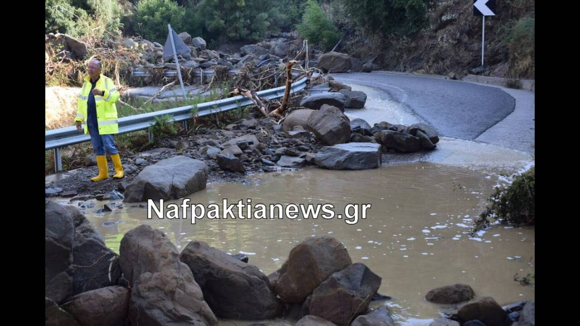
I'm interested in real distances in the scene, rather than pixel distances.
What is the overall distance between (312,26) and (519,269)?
33.2 meters

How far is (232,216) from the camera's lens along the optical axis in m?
7.34

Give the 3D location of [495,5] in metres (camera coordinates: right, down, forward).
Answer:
(8.34, -6.37, 25.59)

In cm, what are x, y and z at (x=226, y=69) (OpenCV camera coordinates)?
(-213, -313, 2116)

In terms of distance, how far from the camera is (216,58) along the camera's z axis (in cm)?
3225

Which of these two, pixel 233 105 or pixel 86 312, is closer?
pixel 86 312

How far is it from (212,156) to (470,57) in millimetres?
18748

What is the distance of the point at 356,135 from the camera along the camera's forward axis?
37.1 ft

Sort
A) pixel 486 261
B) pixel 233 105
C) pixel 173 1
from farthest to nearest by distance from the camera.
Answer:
pixel 173 1 → pixel 233 105 → pixel 486 261

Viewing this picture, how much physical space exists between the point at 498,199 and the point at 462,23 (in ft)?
76.1

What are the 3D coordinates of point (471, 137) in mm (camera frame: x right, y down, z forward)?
(3476, -492, 12141)

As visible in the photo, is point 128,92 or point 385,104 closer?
point 385,104

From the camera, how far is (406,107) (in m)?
15.1

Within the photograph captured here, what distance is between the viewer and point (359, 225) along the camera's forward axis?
688 cm

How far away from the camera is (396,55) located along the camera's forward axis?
31219 millimetres

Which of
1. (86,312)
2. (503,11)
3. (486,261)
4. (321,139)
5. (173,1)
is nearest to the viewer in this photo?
(86,312)

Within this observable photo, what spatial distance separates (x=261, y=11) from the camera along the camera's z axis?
169 ft

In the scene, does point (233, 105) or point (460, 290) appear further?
point (233, 105)

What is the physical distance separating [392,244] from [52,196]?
478cm

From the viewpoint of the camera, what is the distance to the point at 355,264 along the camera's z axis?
4477 mm

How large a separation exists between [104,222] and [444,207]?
3.96 m

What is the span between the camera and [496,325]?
13.5 feet

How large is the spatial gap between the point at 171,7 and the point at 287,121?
128 ft
